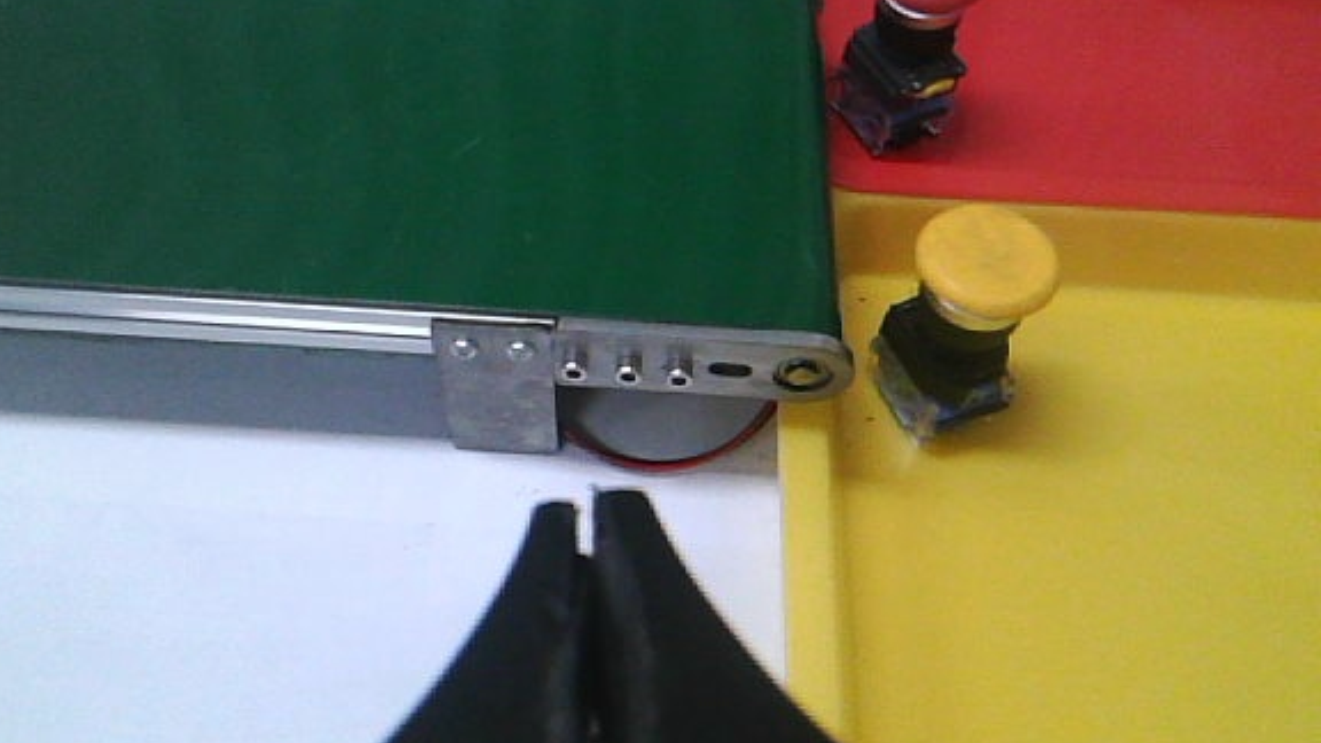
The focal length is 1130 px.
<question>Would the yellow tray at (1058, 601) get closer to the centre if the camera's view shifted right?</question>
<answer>Yes.</answer>
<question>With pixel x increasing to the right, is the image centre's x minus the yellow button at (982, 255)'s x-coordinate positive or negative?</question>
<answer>Negative.</answer>
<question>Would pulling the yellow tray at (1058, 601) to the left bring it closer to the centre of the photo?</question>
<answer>Yes.</answer>
